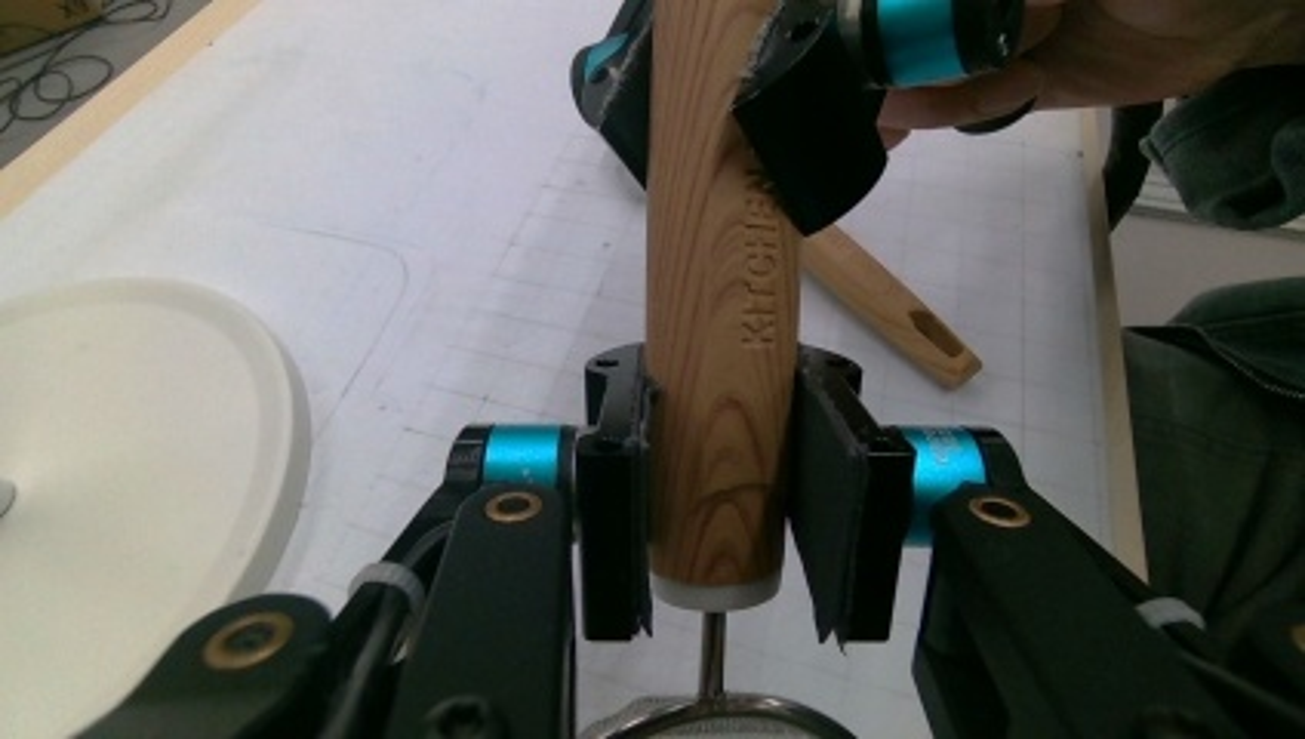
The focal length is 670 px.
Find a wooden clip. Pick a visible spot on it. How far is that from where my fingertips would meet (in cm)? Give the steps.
Where the fingertips would meet: pixel (709, 413), depth ≈ 11.4 cm
Wooden clip: pixel (894, 309), depth ≈ 24.4 cm
Forward = object depth - fingertip depth = 24.4 - 11.4 = 13.0 cm
Right of the fingertips ≈ 7.9 cm
Down from the fingertips ≈ -2.9 cm
Total distance = √(forward² + right² + down²) = √(13.0² + 7.9² + (-2.9)²) = 15.5 cm
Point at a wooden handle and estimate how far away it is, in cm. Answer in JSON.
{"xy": [715, 324], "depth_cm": 8.0}
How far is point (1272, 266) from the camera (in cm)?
97.3
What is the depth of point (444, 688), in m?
0.05
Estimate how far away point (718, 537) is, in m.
0.08
